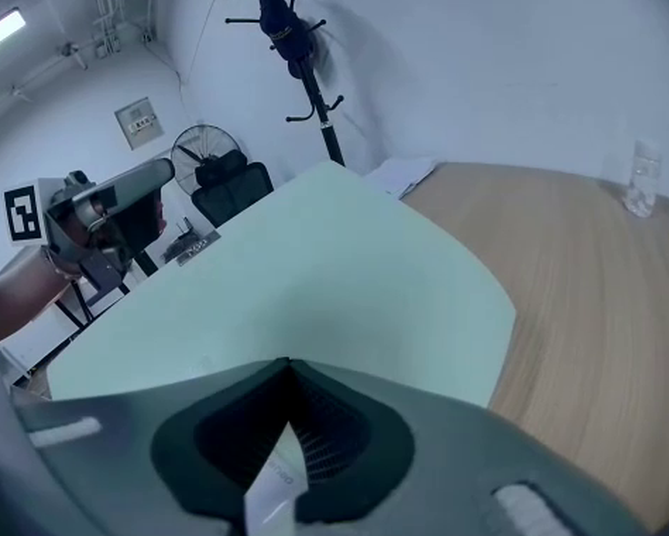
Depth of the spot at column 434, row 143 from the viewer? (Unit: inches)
The camera is 26.3 inches from the spot at column 434, row 143.
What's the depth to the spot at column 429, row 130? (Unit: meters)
About 0.648 meters from the camera.
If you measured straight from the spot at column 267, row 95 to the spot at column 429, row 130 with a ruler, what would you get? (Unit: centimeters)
Roughly 98.3 centimeters in a straight line.
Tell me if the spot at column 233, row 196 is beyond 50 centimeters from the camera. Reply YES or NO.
YES
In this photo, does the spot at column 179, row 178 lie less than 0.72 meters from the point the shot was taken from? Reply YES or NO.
NO
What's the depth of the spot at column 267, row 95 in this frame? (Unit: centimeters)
101.4 centimeters, roughly.
